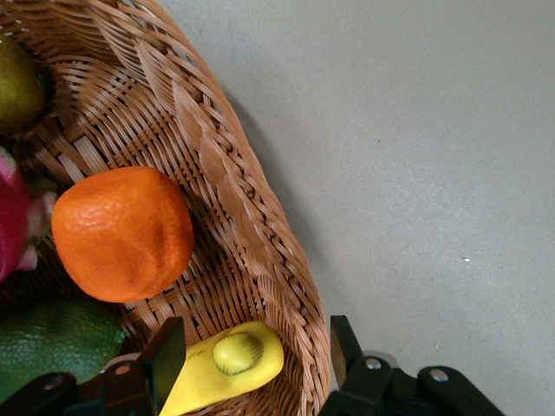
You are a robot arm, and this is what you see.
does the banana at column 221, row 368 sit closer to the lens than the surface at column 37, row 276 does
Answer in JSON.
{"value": true}
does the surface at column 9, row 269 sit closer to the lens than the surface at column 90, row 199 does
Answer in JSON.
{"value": false}
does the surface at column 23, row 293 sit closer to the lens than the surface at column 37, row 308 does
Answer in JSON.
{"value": false}
